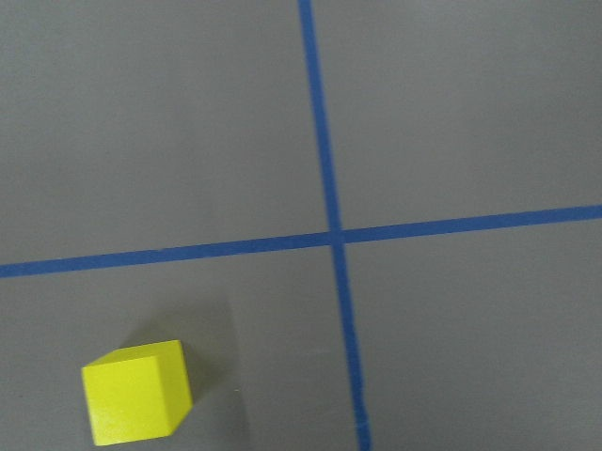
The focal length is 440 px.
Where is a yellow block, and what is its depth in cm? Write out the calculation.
Position in the image: (136, 389)
Edges: (87, 401), (188, 384)
Size in pixels = √((188 − 87)² + (401 − 384)²) = 102 px
True size ≈ 6.8 cm
Depth = focal length × true size ÷ size in pixels = 440 × 6.8 ÷ 102 = 29.3 cm
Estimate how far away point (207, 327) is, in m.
0.320
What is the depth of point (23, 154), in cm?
32.8
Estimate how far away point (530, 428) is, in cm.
30.9
